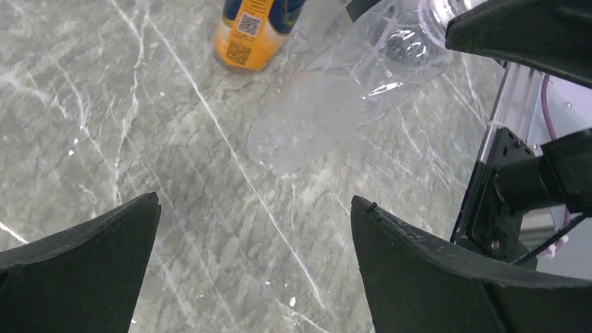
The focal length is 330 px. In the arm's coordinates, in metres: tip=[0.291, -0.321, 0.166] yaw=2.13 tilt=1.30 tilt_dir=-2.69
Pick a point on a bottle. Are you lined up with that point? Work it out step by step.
Bottle: pixel (265, 1)
Where the gripper would land if it went straight down: (197, 248)
Error right in the image ≈ 0.019 m
Error up in the image ≈ 0.179 m
Image right, in the arm's axes = (cos(yaw), sin(yaw)) = (cos(2.13), sin(2.13)) = (-0.531, 0.848)
Image up, in the arm's axes = (-sin(yaw), cos(yaw)) = (-0.848, -0.531)
Move = error right * image right + error up * image up = 0.019 * (-0.531, 0.848) + 0.179 * (-0.848, -0.531) = (-0.162, -0.079) m
New position = tip + move = (0.291, -0.321) + (-0.162, -0.079) = (0.129, -0.400) m
Distance to move = sqrt((-0.162)^2 + (-0.079)^2) = 0.180 m
Lined up (within 0.02 m)? 0.180 >= 0.02, so no
